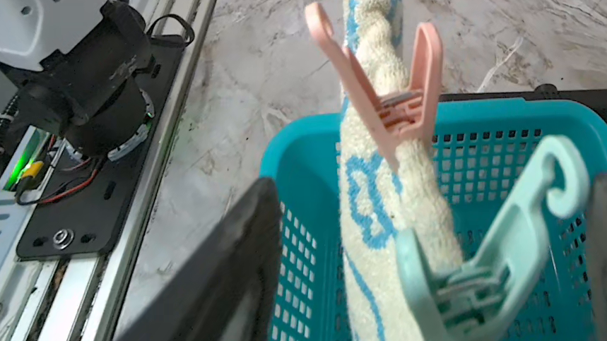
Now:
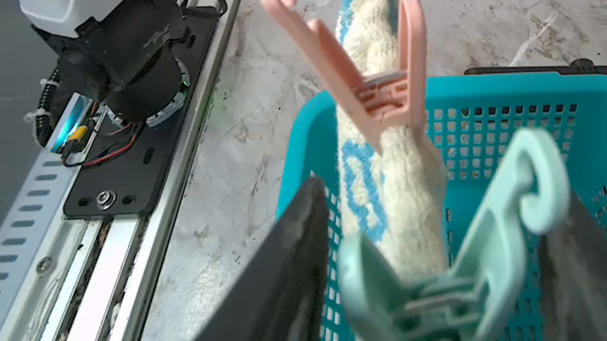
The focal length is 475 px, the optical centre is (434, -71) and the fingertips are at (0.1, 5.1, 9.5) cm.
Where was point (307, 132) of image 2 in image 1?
[279, 161]
